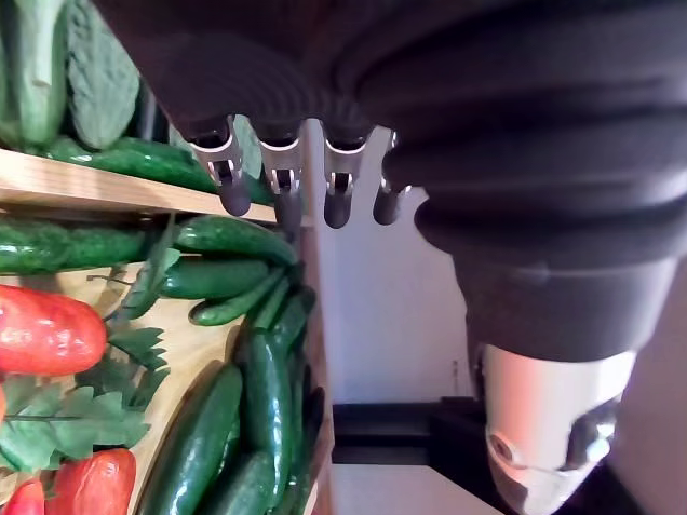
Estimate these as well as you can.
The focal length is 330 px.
I need to know: is the carrot at (x=45, y=328) nearer the camera than the surface at (x=204, y=316) is? Write 1 for yes and 0 for no. 1
How much depth separates the surface at (x=601, y=376) from the surface at (x=139, y=87)? about 0.160 m
Quick one: depth of the surface at (x=568, y=415)? about 0.070 m
Q: distance between the surface at (x=204, y=316) and the surface at (x=266, y=140)? about 0.221 m
